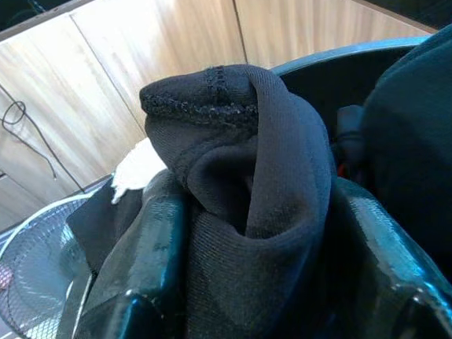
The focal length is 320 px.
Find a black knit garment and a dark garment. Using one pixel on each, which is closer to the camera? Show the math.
Black knit garment: pixel (240, 141), depth ≈ 7.7 cm
Dark garment: pixel (418, 120), depth ≈ 11.2 cm
Depths: 7.7 < 11.2
Closer to the camera: black knit garment
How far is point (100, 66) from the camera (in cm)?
90.3
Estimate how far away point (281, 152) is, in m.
0.070
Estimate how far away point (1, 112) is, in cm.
89.2
